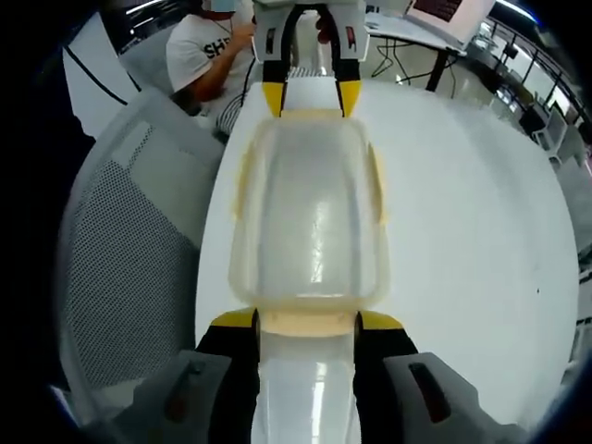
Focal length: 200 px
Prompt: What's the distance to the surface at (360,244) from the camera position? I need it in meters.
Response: The camera is 0.19 meters from the surface at (360,244).

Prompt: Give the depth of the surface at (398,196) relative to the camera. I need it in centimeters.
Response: Looks like 23 centimeters.

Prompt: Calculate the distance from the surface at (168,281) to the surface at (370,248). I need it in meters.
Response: Around 0.25 meters, point to point.

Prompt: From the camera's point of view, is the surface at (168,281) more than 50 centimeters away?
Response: no

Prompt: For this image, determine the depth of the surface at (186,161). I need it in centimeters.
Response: Somewhere near 24 centimeters.

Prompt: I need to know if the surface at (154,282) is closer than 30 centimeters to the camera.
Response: yes

